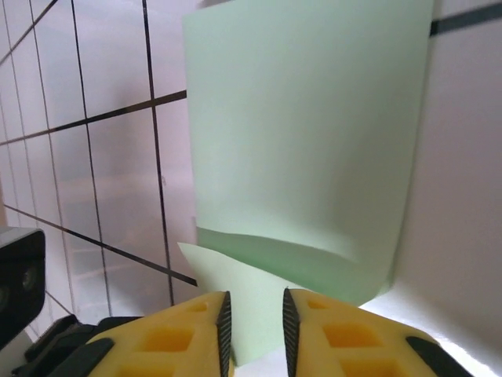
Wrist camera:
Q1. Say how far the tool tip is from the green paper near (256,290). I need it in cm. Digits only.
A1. 4.8

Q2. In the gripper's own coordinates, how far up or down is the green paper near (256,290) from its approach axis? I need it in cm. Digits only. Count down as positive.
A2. 3.0

